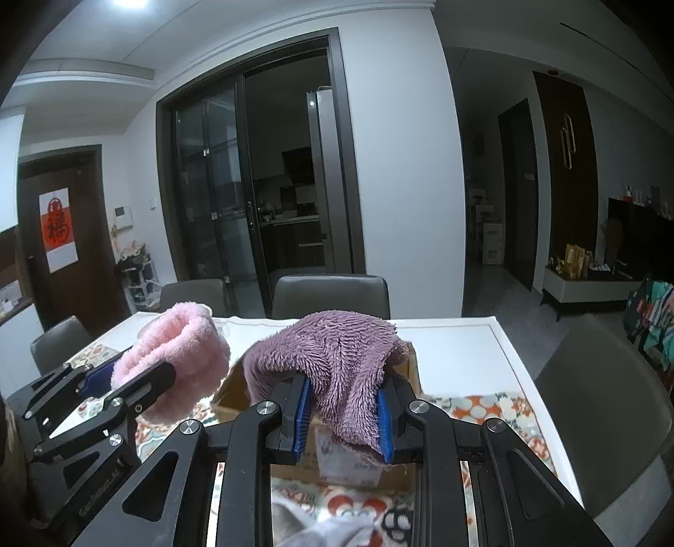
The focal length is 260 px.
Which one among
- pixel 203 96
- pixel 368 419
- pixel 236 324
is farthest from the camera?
pixel 203 96

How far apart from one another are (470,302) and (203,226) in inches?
96.62

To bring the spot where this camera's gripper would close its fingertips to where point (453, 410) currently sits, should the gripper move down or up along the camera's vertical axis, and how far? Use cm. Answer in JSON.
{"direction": "down", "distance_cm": 16.7}

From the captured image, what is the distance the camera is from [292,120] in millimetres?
3069

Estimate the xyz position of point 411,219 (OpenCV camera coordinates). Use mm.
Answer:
(385, -383, 1348)

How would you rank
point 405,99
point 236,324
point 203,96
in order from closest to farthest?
point 236,324
point 405,99
point 203,96

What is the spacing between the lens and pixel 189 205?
172.9 cm

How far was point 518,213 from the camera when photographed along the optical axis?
2.511 metres

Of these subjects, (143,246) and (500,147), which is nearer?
(143,246)

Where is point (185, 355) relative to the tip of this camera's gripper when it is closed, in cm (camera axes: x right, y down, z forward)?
(-9.6, 0.4, 0.6)

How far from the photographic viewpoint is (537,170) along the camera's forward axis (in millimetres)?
1813

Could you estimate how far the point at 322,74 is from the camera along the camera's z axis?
1.787m

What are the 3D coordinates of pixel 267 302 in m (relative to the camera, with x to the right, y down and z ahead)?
(-0.538, 0.091, 1.865)

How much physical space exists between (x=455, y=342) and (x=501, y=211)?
327.4 cm

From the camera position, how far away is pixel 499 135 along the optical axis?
100.77 inches

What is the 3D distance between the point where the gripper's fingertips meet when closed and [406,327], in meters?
0.552

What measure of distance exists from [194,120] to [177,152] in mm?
290

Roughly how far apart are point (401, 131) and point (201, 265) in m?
1.764

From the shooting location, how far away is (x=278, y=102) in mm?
2401

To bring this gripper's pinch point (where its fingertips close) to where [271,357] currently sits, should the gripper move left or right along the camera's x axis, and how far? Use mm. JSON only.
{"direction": "left", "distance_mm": 32}

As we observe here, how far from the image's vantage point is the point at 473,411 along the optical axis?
361 millimetres

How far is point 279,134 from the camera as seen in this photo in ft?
10.427

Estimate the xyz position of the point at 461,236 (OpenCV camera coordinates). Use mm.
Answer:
(675, -299, 1318)

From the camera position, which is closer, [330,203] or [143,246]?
[330,203]

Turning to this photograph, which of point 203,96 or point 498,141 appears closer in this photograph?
point 203,96

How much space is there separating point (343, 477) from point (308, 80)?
9.156 ft

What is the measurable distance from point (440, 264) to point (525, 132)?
6.950ft
